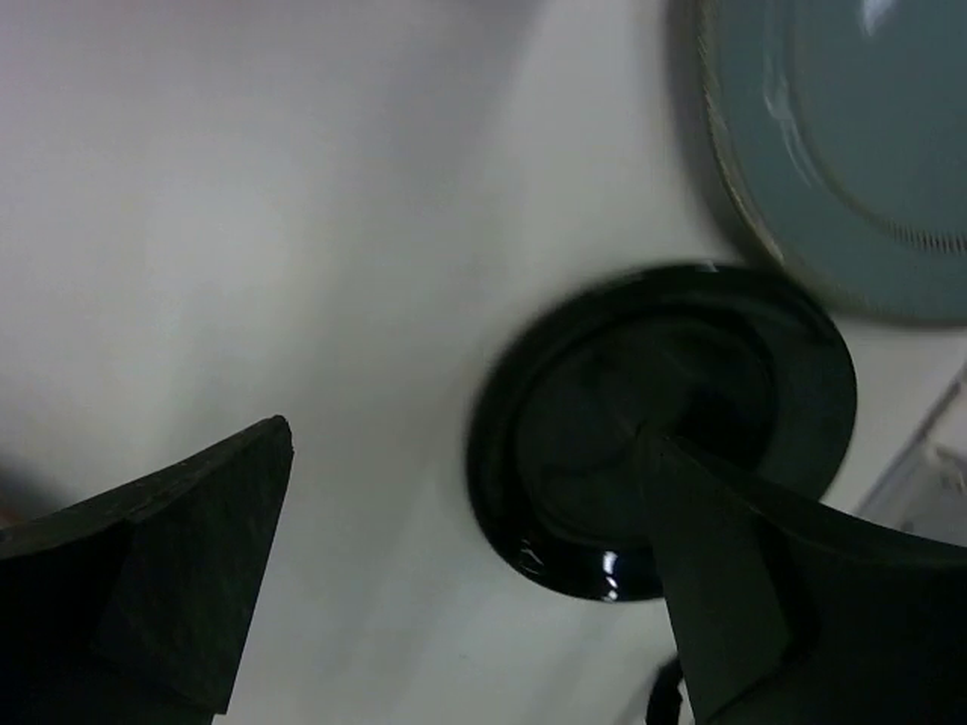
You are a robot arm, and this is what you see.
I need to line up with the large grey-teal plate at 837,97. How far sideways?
From here, 4.5in right.
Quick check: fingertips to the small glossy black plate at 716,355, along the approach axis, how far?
Close to 2.2in.
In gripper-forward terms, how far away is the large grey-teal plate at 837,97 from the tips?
3.7in more.
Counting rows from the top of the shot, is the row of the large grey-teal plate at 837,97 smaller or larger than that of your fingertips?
The row number is smaller for the large grey-teal plate at 837,97.
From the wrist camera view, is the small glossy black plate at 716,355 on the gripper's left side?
No
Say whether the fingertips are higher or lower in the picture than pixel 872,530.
The fingertips are higher in the picture.
